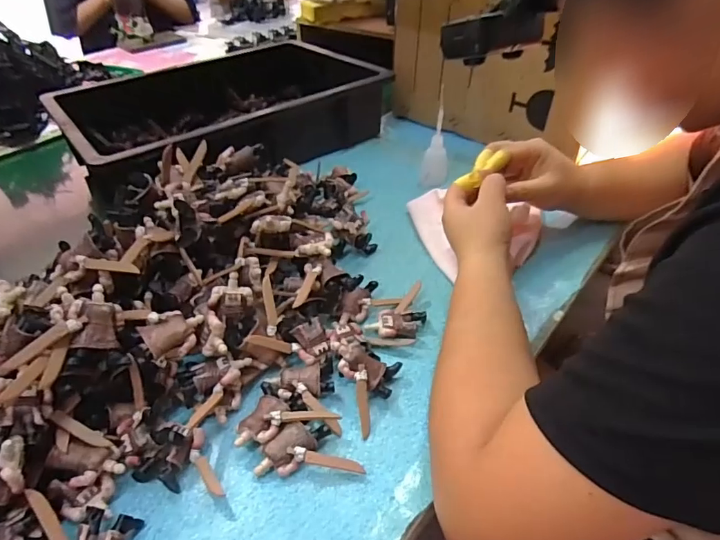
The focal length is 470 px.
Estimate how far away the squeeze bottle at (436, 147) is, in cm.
61.8
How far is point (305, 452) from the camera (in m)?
0.344
